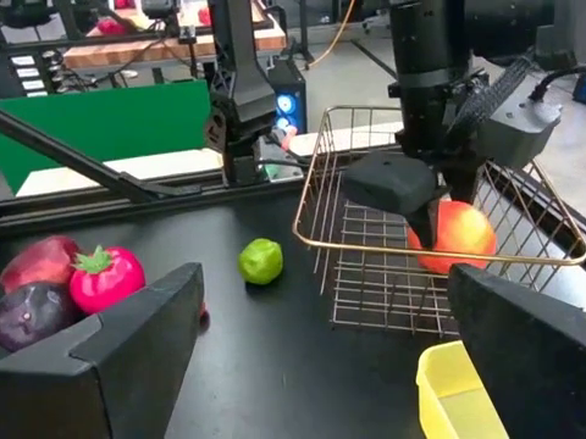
Q1. Which is more close to camera, the spot at pixel <242, 145> or the spot at pixel <488, 322>? Answer in JSON.
A1. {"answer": "spot at pixel <488, 322>"}

Q2. Need depth of the spot at pixel <319, 50> from the camera. Give it in centimetres. Answer in JSON.
A2. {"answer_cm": 386.4}

Q3. Please report the distance between the lens and the spot at pixel <436, 215>. Give it in centimetres. Answer in JSON.
A3. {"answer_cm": 33.7}

